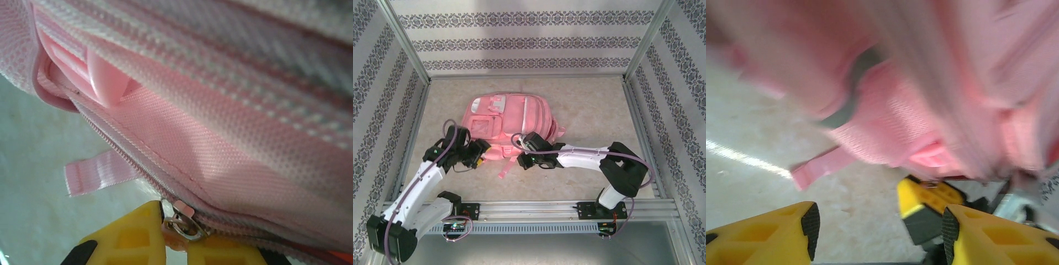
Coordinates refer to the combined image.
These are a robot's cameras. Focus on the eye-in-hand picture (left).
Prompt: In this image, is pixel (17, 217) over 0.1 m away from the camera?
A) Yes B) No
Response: A) Yes

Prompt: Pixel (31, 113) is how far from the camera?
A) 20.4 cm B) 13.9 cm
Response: A) 20.4 cm

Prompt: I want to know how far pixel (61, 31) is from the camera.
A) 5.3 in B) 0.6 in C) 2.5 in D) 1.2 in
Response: C) 2.5 in

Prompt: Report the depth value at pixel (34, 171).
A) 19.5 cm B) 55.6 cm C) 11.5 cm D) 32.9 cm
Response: A) 19.5 cm

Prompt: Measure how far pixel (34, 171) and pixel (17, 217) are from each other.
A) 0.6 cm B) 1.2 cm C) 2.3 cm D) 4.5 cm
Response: D) 4.5 cm

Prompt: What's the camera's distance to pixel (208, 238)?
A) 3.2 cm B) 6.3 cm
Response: B) 6.3 cm

